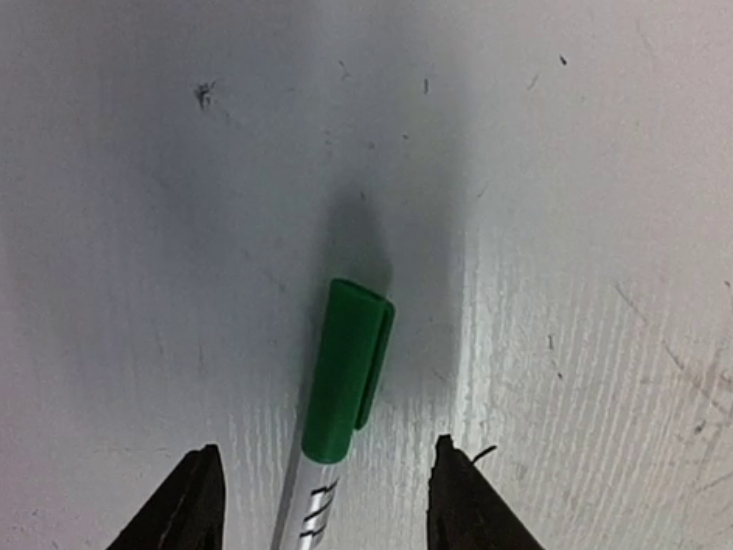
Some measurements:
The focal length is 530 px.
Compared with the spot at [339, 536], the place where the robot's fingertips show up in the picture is higher.
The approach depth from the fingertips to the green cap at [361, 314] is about 1 in.
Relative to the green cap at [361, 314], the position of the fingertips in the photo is lower.
